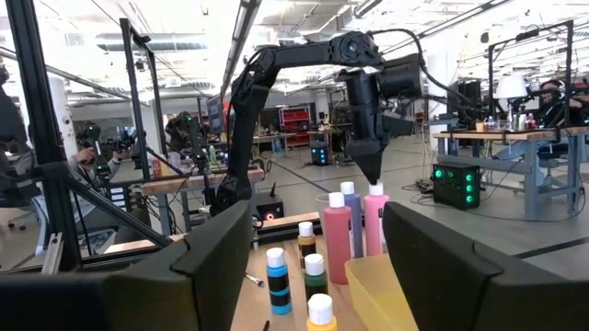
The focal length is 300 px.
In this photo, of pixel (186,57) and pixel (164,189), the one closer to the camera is pixel (164,189).
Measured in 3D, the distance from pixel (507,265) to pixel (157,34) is 5.26 m.
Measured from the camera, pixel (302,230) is 0.58 m away.
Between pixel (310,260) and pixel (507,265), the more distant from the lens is pixel (310,260).
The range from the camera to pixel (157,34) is 4.48 m.
